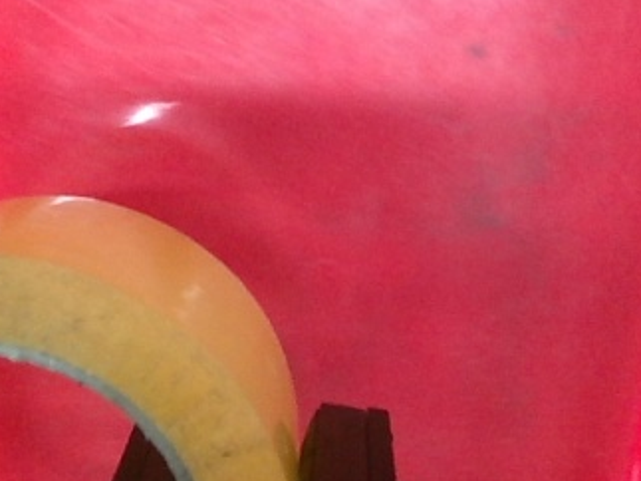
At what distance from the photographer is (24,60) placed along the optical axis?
215 mm

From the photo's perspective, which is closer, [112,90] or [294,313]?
[112,90]

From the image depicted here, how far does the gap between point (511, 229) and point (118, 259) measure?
5.64 inches

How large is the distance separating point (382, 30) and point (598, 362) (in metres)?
0.126

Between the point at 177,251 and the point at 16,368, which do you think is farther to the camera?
the point at 16,368

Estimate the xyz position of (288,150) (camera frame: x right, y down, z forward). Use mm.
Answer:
(-9, -27, 226)

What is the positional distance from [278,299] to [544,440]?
0.330 feet

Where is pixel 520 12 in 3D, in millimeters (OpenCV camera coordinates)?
(57, -65, 217)

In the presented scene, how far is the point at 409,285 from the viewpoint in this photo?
0.240 meters

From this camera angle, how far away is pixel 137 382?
12.0 cm

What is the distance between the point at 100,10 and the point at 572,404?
0.191m

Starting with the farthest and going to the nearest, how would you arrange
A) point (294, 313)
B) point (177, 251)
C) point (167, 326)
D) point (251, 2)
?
point (294, 313) > point (251, 2) > point (177, 251) > point (167, 326)

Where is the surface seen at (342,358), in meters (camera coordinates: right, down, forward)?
(0.007, 0.037, 0.246)

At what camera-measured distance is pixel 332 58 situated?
0.719 feet

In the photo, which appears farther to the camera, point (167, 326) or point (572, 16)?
point (572, 16)

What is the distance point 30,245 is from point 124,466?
41 mm

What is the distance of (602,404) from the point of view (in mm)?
254

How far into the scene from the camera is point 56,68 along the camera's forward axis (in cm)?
21.6

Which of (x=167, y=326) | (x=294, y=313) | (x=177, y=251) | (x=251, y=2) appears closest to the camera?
(x=167, y=326)

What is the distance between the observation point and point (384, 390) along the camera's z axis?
249mm

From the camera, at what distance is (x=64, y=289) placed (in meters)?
0.116

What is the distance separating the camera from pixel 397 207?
0.762ft

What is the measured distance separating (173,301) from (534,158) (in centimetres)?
14.1
